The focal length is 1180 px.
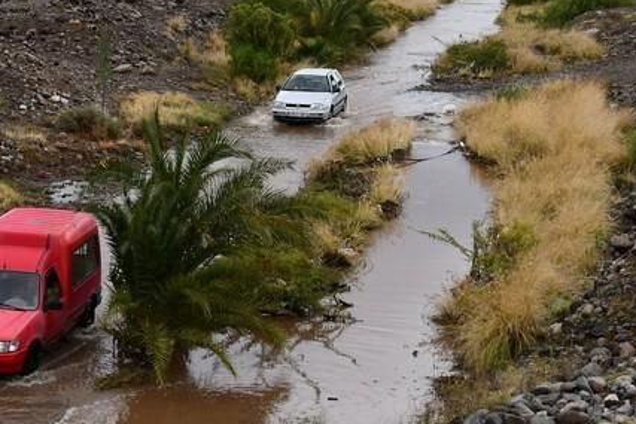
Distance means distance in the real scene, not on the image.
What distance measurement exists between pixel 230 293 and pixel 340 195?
27.6 feet

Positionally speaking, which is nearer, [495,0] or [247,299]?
[247,299]

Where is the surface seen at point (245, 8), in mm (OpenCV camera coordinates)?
(-2354, -6583, 37938)

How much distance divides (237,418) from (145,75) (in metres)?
21.1

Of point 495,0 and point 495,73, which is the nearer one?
point 495,73

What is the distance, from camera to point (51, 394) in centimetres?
1427

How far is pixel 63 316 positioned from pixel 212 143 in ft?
10.2

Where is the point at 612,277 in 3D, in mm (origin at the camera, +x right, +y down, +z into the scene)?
(4471, 993, 17980)

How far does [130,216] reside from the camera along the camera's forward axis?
16.0m

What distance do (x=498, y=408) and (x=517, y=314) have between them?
3991 mm

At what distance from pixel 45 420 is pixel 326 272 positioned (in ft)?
20.4

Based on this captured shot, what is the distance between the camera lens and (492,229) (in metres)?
20.9

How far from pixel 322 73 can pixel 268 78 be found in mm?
4896

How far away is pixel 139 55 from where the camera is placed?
3529 cm

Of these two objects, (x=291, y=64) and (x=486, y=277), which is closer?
(x=486, y=277)

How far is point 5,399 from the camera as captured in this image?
13.9 meters

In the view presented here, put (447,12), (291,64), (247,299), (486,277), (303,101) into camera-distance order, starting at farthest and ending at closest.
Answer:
(447,12) → (291,64) → (303,101) → (486,277) → (247,299)

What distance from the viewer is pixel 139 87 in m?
32.4

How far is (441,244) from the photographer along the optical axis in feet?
70.3

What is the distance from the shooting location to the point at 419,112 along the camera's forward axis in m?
33.0

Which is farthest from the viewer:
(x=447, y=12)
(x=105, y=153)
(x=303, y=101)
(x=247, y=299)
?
(x=447, y=12)

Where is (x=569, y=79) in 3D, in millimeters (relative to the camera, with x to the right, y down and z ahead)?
(7239, -3814, 34004)

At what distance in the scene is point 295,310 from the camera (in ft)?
58.2
